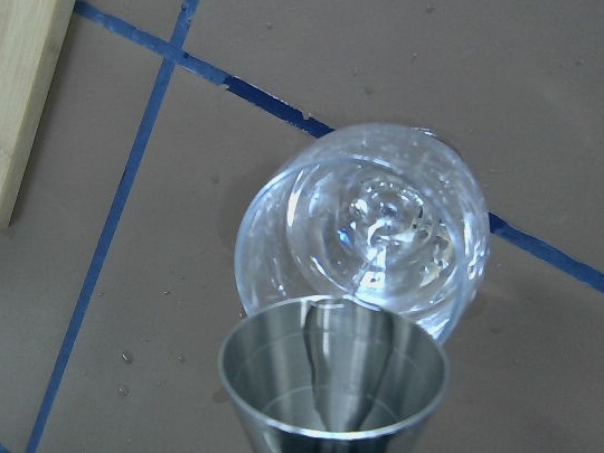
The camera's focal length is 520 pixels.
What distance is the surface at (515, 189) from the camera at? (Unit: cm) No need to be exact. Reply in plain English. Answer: That's 31 cm.
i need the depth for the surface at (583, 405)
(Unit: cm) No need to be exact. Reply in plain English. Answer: The camera is 32 cm from the surface at (583, 405).
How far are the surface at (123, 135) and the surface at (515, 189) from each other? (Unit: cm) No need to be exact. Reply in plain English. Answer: I get 26 cm.
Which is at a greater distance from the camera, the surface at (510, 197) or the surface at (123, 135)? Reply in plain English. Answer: It's the surface at (123, 135).
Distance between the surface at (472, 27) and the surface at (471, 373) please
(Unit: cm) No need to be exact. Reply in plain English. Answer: About 21 cm apart.
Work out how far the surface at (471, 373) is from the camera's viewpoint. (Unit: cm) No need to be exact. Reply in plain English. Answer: About 33 cm from the camera.
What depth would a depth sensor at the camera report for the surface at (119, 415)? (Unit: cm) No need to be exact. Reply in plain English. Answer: The depth is 43 cm.
